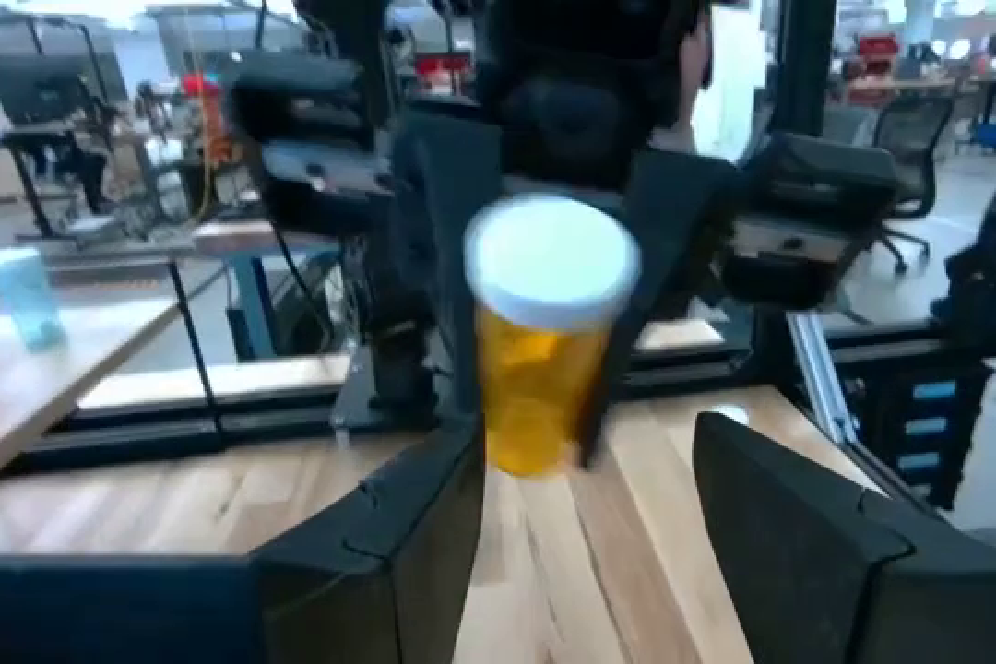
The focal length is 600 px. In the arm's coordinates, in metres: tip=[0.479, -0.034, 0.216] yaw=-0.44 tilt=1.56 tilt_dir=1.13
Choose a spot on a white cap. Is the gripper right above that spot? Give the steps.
White cap: pixel (552, 255)
Where the gripper would land: (601, 441)
Gap right in the picture ≈ -0.007 m
Gap up in the picture ≈ 0.000 m
Picture right, in the arm's axes = (cos(yaw), sin(yaw)) = (cos(-0.44), sin(-0.44)) = (0.905, -0.426)
Picture up, in the arm's axes = (-sin(yaw), cos(yaw)) = (0.426, 0.905)
Move = gap right * picture right + gap up * picture up = -0.007 * (0.905, -0.426) + 0.000 * (0.426, 0.905) = (-0.006, 0.003) m
Target = tip + move = (0.479, -0.034) + (-0.006, 0.003) = (0.473, -0.031) m
Distance to move = sqrt((-0.006)^2 + 0.003^2) = 0.007 m
Lined up (within 0.02 m)? 0.007 < 0.02, so yes
